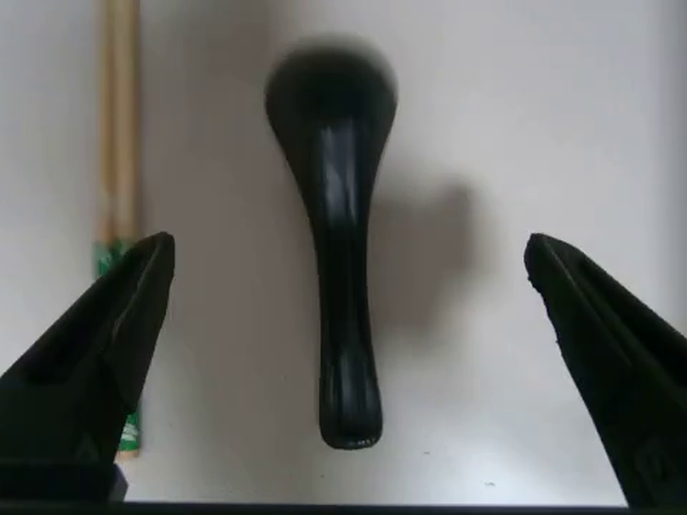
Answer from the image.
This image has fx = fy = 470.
Operator: What is the distance between the camera and point (677,421), in centimetres?
Robot: 7.8 centimeters
Operator: Do you think point (681,414) or point (598,325) is closer to the camera?
Robot: point (681,414)
Operator: Which one is deeper in the image, point (161,484) or point (670,428)?
Robot: point (161,484)
Operator: Under 5 centimeters from the camera, point (650,378)? True or false?
Robot: false
Operator: Estimate depth: point (674,471). (in centimetres)
Robot: 7.9 centimeters
